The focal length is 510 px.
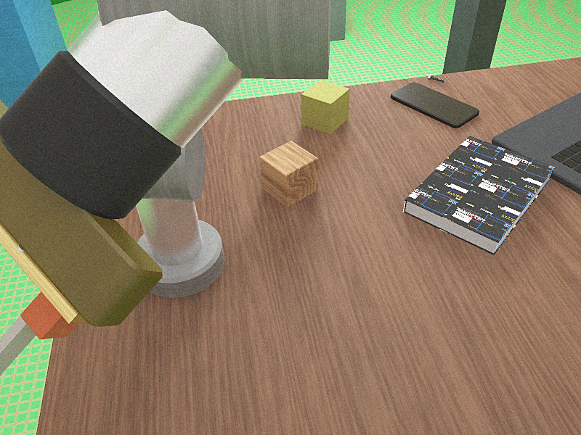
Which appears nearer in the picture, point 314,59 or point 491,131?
point 314,59

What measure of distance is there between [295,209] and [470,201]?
23.7cm

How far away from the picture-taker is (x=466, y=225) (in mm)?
658

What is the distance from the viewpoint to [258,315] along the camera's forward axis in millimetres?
594

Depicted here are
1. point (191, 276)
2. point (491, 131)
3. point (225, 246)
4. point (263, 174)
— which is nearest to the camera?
point (191, 276)

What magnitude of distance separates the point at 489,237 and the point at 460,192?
8.9 centimetres

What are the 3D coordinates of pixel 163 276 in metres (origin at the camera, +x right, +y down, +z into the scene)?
(-0.147, 0.069, 0.596)

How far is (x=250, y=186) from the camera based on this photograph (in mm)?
767

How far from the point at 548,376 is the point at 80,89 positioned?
20.52 inches

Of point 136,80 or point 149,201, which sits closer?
point 136,80

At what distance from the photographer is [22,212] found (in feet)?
0.730

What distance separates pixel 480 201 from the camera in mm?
692

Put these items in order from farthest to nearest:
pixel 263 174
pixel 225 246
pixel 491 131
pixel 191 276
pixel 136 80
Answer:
pixel 491 131
pixel 263 174
pixel 225 246
pixel 191 276
pixel 136 80

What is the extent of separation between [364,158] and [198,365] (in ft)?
1.384

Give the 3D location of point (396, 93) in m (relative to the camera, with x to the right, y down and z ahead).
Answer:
(0.194, -0.226, 0.936)

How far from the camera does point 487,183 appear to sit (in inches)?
28.28

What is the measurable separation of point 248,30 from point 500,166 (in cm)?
63.0

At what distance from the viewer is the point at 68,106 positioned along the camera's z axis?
0.660 feet

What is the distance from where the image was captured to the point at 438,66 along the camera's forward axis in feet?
9.028

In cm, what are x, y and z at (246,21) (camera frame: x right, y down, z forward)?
(-1.7, -7.7, 20.1)

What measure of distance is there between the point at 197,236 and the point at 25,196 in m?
0.383

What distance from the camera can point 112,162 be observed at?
210 millimetres

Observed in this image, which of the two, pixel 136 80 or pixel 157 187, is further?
pixel 157 187
